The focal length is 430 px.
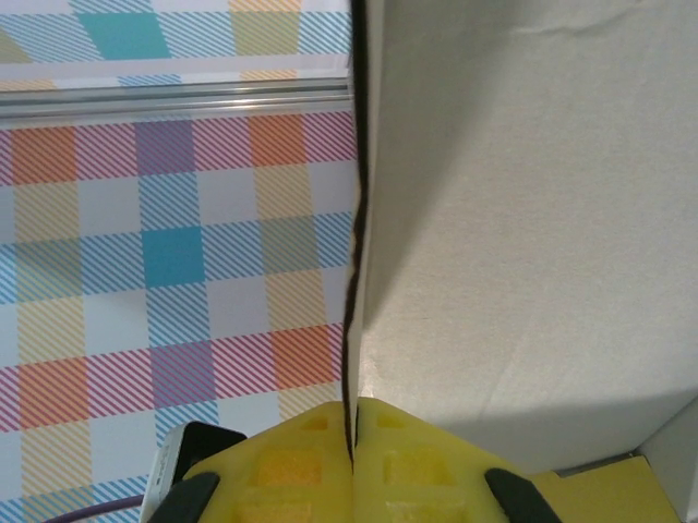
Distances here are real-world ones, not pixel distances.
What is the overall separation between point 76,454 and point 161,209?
0.363m

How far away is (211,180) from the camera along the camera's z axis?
0.666 m

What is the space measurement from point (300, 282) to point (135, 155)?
0.320 m

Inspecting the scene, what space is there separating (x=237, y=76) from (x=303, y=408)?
0.512 metres

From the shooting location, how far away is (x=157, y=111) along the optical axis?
0.662m

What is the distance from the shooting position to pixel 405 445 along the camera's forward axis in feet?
0.235

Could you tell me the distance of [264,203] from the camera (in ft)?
2.208

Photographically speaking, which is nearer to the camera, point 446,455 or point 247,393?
point 446,455

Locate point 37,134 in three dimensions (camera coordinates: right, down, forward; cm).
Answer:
(-46.0, -19.3, 63.7)

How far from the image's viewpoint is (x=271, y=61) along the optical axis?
62.7 centimetres

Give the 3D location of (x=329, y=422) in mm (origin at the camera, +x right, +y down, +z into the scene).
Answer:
(-3, 30, 80)

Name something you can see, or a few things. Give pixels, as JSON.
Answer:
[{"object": "paper box", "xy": [525, 218]}]

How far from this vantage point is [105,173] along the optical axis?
0.644m

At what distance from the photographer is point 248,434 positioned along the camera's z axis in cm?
62.0

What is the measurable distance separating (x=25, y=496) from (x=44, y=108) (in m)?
0.545

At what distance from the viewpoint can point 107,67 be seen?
0.589 m

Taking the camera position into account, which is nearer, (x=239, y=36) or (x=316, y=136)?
(x=239, y=36)

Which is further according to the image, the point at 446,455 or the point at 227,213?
the point at 227,213
